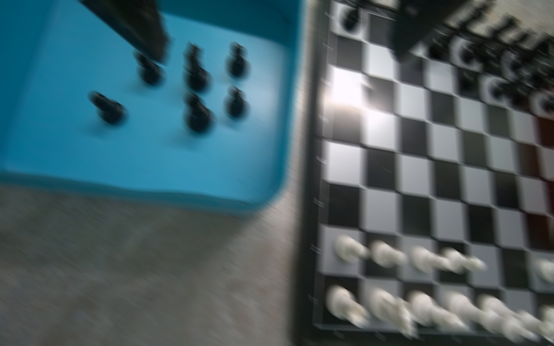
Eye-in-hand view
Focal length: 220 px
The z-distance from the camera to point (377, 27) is 21.4 centimeters.
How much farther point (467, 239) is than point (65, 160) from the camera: 2.6 centimeters.
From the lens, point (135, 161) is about 16.6 centimeters away.
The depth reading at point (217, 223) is 17.0 centimeters.
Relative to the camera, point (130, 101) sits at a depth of 17.4 centimeters.
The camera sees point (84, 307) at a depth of 14.6 centimeters.
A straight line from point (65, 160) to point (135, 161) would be 4.4 centimeters long.
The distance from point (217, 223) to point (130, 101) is 10.9 centimeters.
